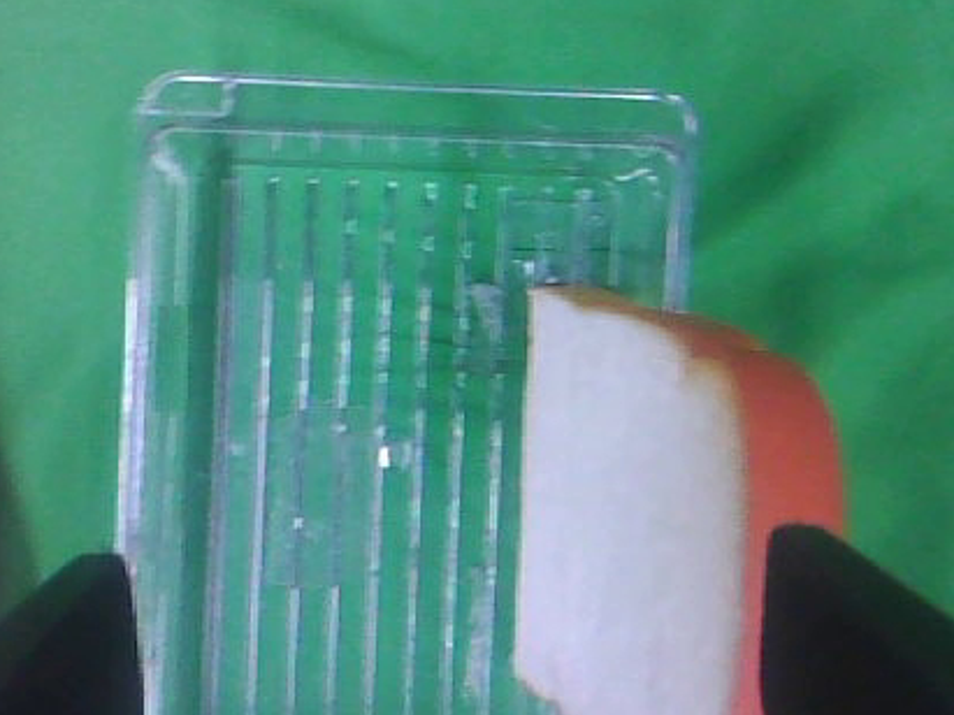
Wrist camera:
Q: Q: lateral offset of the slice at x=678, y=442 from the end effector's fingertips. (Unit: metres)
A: right: 0.050 m
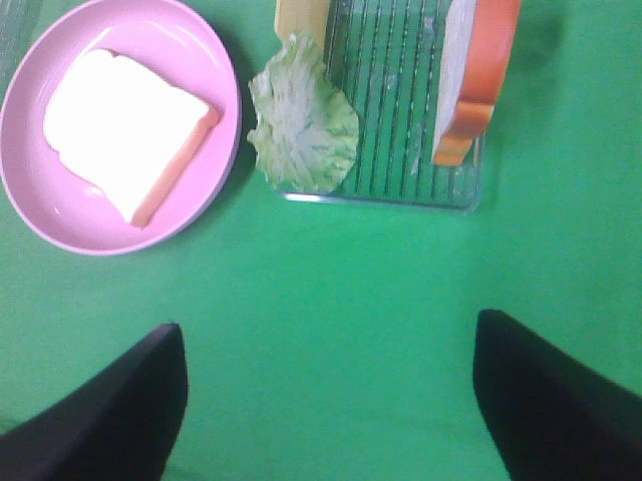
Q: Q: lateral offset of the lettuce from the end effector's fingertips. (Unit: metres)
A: left: 0.006 m
